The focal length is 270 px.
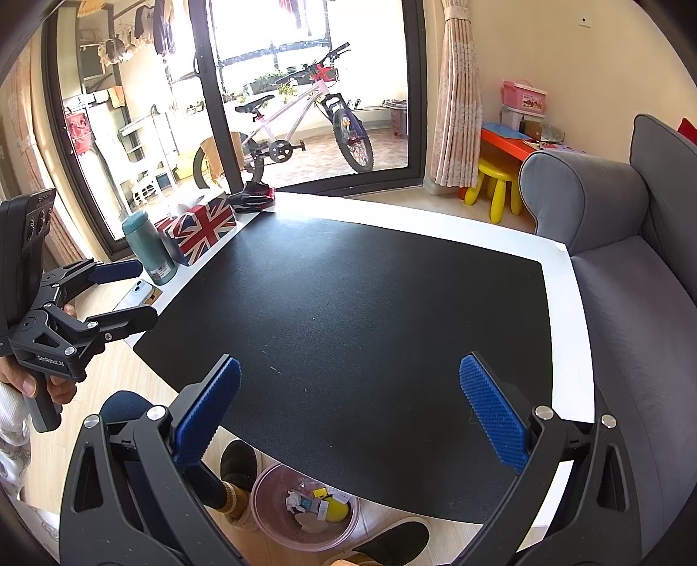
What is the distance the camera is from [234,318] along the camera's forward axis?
1.299 feet

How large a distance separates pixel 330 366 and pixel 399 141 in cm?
247.7

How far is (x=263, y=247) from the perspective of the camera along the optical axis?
0.520m

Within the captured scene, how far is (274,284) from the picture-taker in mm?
442

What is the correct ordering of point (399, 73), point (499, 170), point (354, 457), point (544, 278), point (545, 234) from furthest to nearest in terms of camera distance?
point (399, 73) → point (499, 170) → point (545, 234) → point (544, 278) → point (354, 457)

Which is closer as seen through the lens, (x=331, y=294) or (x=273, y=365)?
(x=273, y=365)

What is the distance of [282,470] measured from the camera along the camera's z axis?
1.480 ft

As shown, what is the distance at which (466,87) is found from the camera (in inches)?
36.00

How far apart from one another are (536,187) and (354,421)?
64.2cm

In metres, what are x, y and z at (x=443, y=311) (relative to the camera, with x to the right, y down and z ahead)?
(0.137, 0.042, 0.369)

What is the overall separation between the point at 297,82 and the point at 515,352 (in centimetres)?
173.7

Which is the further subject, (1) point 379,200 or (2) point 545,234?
(1) point 379,200

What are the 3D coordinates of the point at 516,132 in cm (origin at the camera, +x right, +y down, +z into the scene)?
(87.5, -78.2, 102.7)

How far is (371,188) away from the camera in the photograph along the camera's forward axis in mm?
1553

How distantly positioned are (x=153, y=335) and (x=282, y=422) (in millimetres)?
299

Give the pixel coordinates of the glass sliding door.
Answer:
(305, 109)

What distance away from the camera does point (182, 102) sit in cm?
196.1

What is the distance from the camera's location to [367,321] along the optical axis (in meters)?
0.372
